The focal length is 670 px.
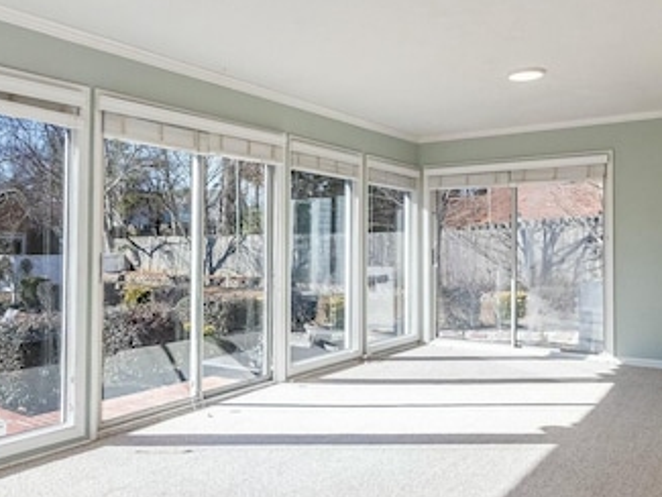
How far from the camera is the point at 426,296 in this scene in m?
8.00

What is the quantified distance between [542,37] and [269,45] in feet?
5.37

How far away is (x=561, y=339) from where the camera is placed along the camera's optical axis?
741 cm

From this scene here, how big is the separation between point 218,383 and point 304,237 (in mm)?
1696

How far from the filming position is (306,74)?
5.00 meters

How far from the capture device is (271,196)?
18.5 ft

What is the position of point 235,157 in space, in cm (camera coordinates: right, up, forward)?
(-74, 68, 508)

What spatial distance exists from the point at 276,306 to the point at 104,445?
2.15m

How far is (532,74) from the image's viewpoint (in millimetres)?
5183

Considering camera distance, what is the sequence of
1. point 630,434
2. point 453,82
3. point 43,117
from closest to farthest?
1. point 43,117
2. point 630,434
3. point 453,82

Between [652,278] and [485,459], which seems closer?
[485,459]

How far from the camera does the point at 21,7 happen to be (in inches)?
131

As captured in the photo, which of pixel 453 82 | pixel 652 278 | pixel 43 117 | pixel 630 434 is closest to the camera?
pixel 43 117

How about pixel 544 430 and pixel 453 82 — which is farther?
pixel 453 82

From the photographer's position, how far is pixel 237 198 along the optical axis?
5.22m

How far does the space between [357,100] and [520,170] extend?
7.56 feet

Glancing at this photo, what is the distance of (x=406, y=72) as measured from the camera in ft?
16.5

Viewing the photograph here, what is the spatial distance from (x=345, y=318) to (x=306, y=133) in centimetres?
191

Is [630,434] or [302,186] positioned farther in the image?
[302,186]

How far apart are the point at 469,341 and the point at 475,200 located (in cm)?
159

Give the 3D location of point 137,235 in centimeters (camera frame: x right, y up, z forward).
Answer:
(-126, 9, 426)

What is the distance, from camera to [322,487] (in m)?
3.23

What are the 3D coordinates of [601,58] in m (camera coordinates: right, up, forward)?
(1.76, 1.25, 4.83)
